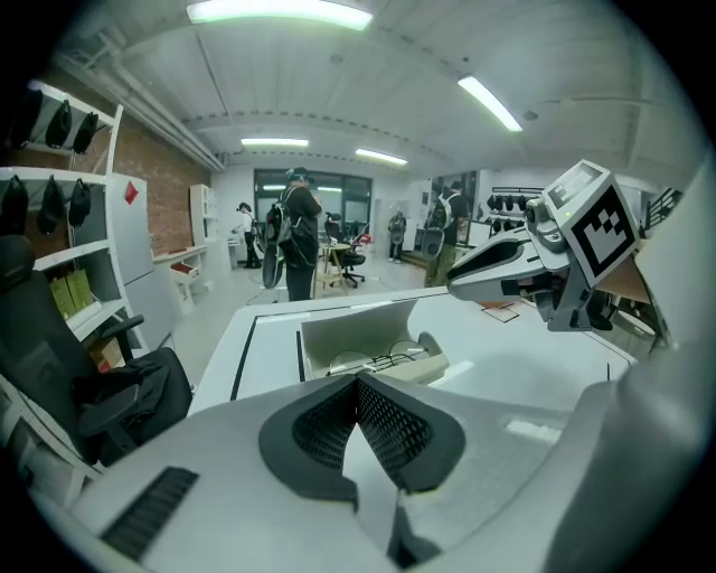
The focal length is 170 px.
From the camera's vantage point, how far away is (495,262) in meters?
0.17

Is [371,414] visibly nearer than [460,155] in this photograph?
Yes

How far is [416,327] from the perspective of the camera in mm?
292

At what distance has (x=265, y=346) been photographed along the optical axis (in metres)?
0.22

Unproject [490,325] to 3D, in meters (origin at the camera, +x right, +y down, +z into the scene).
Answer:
(0.278, 0.078, 0.297)

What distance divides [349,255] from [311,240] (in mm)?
1074

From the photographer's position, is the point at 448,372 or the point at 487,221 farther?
the point at 487,221

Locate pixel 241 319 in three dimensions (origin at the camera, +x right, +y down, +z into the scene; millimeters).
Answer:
(-220, 59, 280)

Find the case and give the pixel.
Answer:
(368, 343)

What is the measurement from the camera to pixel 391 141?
2.83 m

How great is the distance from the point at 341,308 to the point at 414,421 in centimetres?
29.6

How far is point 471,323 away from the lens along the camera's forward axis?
304 mm

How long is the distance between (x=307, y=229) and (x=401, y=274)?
2.59 meters

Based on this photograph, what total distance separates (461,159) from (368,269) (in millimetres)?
3623

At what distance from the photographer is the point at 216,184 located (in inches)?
121.95

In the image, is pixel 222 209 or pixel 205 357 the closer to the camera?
pixel 205 357

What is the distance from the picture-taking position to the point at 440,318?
32.3 centimetres

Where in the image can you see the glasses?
(385, 362)

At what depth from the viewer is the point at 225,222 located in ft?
11.55
